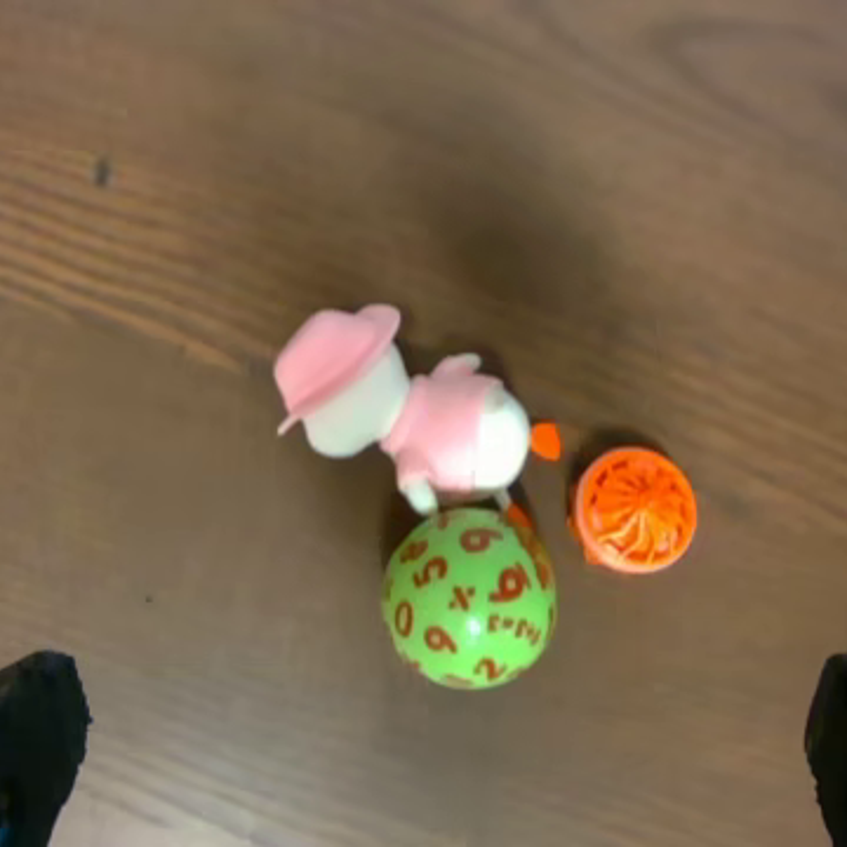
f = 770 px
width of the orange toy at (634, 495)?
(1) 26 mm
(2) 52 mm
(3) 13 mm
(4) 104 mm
2
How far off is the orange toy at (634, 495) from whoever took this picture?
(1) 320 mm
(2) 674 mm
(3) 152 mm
1
